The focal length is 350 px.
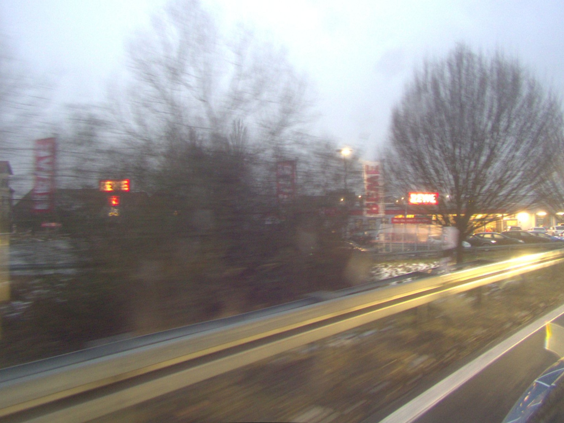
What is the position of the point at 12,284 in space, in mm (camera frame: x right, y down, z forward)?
(-11147, 2930, 13984)

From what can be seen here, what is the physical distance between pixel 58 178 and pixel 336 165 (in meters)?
4.40

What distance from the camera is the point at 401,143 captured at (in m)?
12.1

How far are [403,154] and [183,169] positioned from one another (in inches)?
347

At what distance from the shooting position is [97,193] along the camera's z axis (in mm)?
4016

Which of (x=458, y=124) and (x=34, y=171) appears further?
(x=458, y=124)

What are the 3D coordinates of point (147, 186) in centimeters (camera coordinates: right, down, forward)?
(-153, -27, 391)

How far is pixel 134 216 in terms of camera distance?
13.4 feet

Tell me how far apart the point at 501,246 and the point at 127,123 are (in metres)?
32.0

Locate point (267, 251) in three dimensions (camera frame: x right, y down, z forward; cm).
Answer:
(-25, 63, 584)

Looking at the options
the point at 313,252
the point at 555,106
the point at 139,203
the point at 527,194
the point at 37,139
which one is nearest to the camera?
the point at 139,203

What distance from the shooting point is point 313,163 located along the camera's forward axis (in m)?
6.03

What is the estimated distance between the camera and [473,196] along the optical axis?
12.4 metres

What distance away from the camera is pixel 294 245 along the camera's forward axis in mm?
5693

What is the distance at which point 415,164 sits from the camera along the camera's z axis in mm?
11560

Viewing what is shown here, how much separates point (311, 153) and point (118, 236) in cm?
313

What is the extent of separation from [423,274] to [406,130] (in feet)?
35.6

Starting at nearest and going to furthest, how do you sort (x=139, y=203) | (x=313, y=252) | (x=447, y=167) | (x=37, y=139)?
1. (x=139, y=203)
2. (x=313, y=252)
3. (x=37, y=139)
4. (x=447, y=167)

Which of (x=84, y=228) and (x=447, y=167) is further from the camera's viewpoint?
(x=447, y=167)

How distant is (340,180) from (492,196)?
9657mm

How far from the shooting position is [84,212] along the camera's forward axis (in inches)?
168

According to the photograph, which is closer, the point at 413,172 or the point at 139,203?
the point at 139,203

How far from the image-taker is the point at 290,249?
17.8 feet
